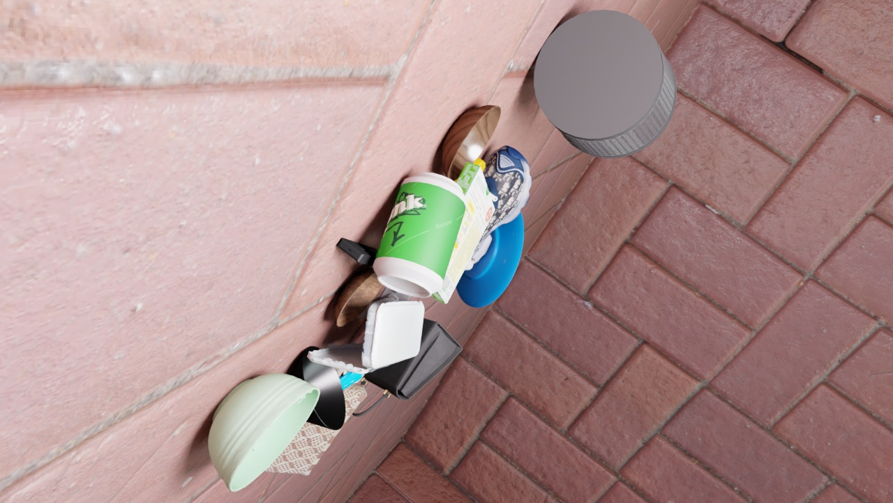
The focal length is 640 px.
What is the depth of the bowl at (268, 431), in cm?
77.2
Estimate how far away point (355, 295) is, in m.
0.880
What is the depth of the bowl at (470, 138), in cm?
86.5
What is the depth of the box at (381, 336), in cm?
95.8
